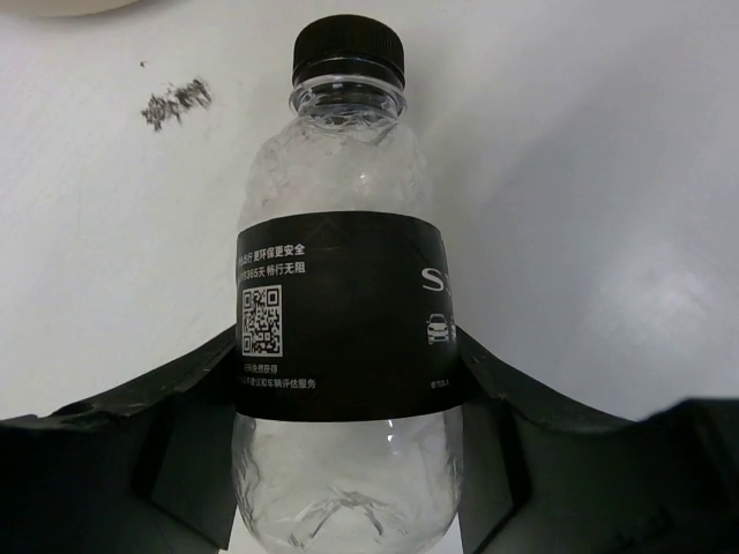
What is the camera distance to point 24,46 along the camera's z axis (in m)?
0.192

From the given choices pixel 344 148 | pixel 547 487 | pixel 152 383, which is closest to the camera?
pixel 547 487

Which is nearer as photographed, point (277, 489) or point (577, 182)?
point (277, 489)

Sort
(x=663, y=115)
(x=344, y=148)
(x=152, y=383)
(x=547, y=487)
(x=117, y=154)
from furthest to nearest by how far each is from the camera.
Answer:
1. (x=117, y=154)
2. (x=663, y=115)
3. (x=344, y=148)
4. (x=152, y=383)
5. (x=547, y=487)

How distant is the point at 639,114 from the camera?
16.7 centimetres

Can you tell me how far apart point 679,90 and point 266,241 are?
161 mm

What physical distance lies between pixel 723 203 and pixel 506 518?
156mm

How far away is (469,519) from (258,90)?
0.550 feet

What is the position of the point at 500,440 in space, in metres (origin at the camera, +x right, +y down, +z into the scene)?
(0.023, 0.028, 0.079)

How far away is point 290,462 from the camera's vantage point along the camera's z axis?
3.90 inches

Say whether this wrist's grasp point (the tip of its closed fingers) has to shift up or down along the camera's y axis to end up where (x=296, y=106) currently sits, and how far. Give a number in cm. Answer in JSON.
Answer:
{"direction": "up", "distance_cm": 6.7}

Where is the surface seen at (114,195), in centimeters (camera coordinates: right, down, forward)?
(-10.8, -3.6, 19.1)

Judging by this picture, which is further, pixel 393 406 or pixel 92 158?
pixel 92 158

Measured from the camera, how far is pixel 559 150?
170 mm

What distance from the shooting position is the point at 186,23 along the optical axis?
18.3 cm

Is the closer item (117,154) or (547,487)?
(547,487)

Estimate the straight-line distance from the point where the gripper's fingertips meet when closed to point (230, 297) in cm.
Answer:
6.5

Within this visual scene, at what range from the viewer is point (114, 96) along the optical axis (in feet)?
0.619

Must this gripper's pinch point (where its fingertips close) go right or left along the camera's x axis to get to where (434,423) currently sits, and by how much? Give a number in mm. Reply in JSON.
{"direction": "right", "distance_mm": 21}

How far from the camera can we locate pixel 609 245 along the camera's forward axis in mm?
170

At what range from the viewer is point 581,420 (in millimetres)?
69

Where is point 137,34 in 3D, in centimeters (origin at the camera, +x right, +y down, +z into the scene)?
(-9.6, -10.3, 18.6)

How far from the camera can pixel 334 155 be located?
4.42 inches

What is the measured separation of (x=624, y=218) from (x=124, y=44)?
212mm

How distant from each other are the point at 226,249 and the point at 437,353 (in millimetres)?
115

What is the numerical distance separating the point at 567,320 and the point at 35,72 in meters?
0.243

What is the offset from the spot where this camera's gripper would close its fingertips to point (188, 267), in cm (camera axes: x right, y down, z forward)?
(-7.0, -2.3, 4.0)
